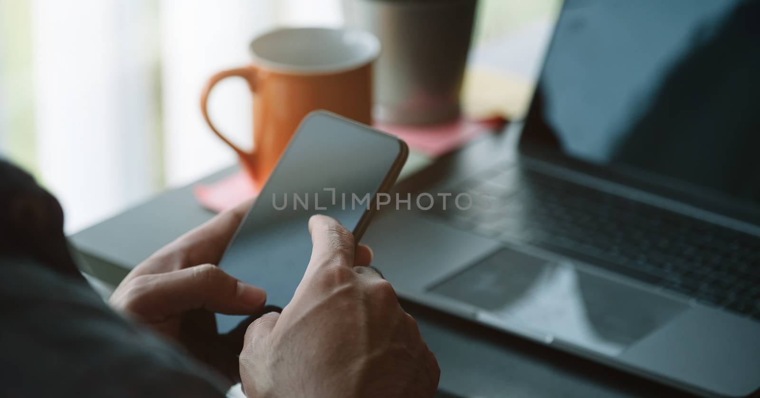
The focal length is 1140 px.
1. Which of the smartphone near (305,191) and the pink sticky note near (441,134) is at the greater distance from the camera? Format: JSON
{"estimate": "pink sticky note"}
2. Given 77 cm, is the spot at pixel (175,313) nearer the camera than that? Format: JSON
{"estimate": true}
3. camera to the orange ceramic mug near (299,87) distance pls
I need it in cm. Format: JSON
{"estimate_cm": 68.7}
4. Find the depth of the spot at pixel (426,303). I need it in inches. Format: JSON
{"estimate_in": 24.1}
